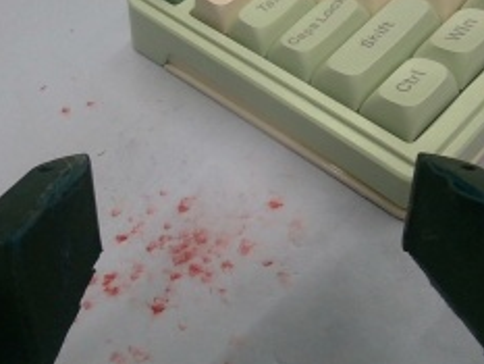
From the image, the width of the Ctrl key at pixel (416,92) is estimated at 2.3 cm.
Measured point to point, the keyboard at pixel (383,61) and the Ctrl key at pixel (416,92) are 1.5 cm apart.
